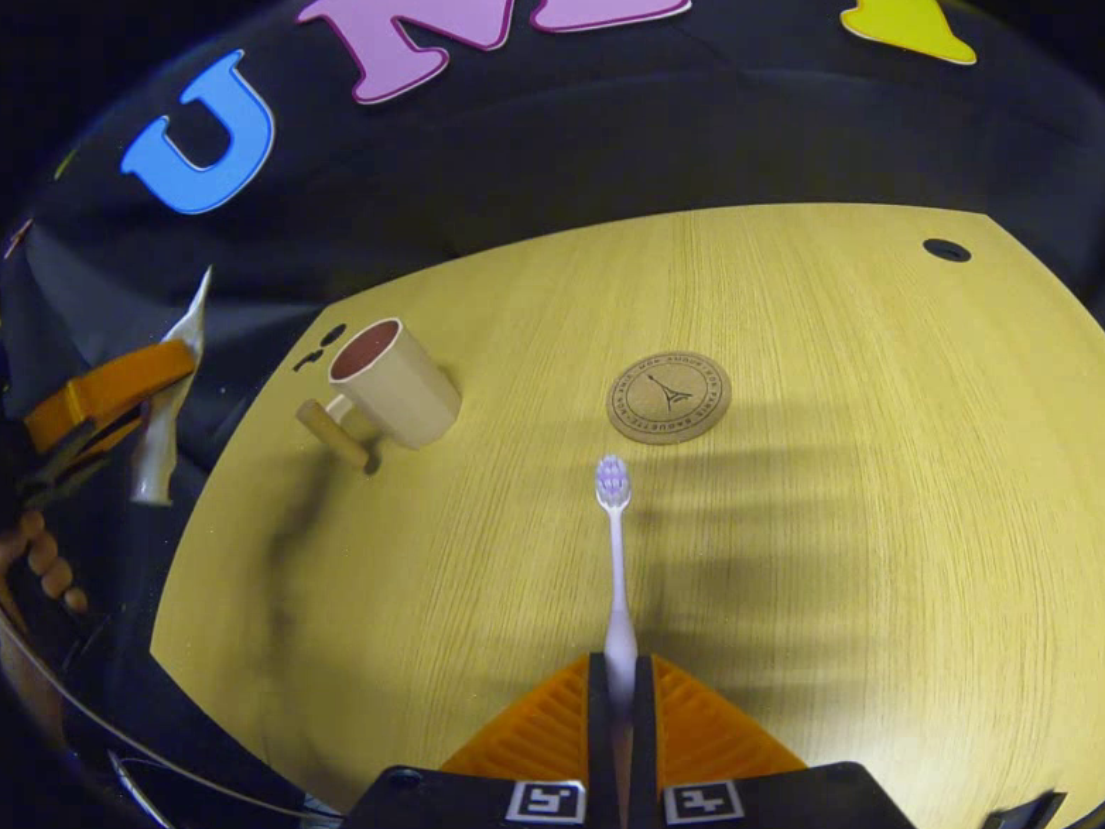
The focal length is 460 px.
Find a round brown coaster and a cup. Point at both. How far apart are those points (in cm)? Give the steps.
Round brown coaster: at (673, 389), depth ≈ 33.3 cm
Cup: at (390, 382), depth ≈ 32.0 cm
Gap in the image plane ≈ 21.7 cm
Depth gap = 33.3 − 32.0 = 1.3 cm
Total distance = √(gap in the image plane² + depth gap²) = √(21.7² + 1.3²) = 21.7 cm
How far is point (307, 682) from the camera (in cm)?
27.1
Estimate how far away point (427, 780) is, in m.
0.064
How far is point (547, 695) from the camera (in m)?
0.115
